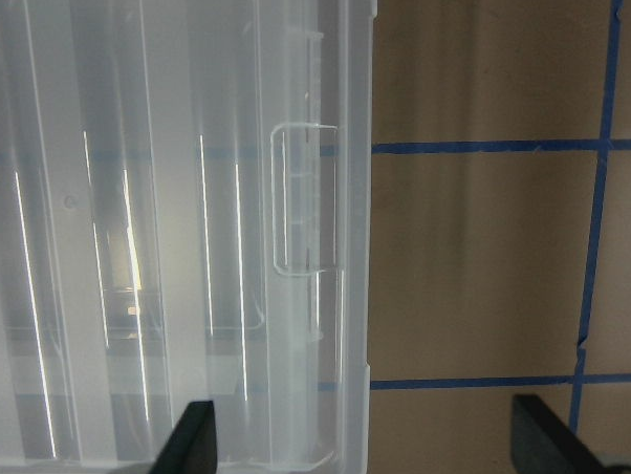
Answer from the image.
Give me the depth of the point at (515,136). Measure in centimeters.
44.4 centimeters
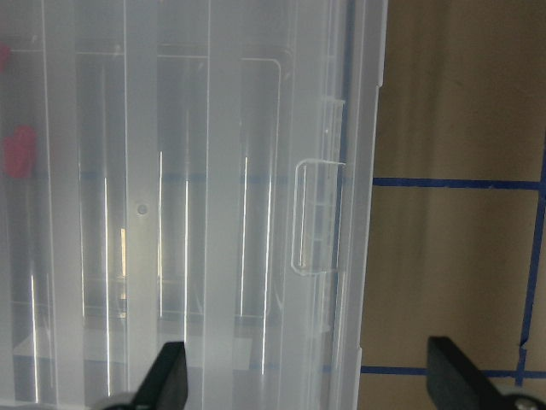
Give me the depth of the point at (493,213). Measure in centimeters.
47.3 centimeters
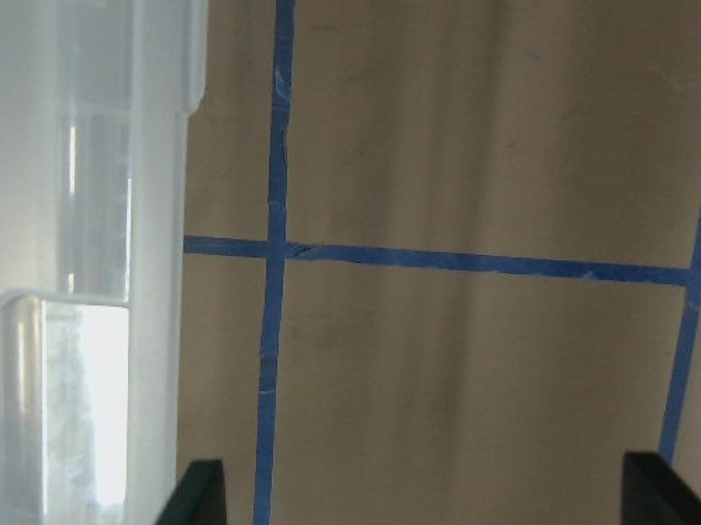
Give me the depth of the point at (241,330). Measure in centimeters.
41.5 centimeters
